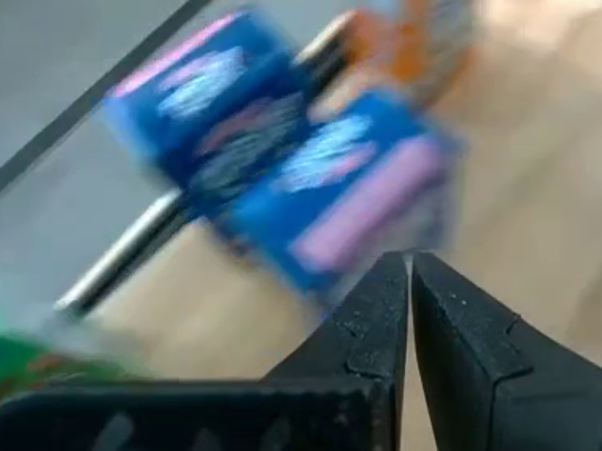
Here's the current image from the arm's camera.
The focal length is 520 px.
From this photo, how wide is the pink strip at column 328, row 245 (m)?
0.014 m

